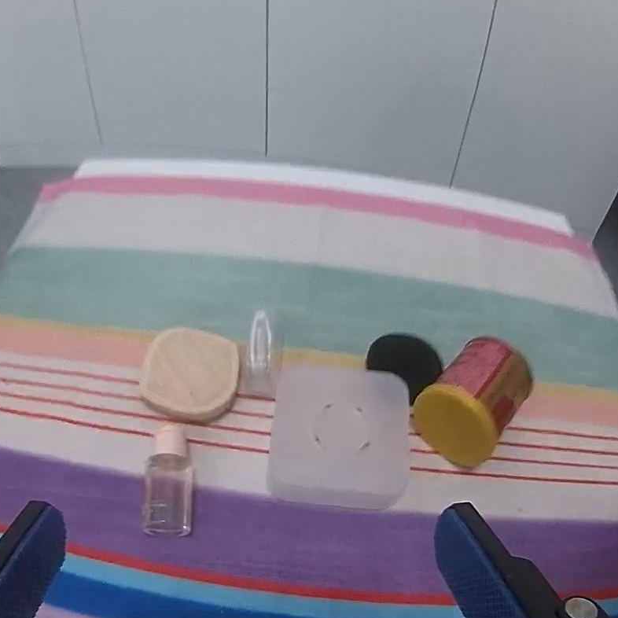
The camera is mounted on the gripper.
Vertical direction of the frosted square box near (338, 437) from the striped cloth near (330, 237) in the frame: down
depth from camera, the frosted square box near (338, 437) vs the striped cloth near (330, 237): closer
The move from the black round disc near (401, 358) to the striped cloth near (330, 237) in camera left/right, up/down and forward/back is 3.2 cm to the left, 10.8 cm up and 8.8 cm forward.
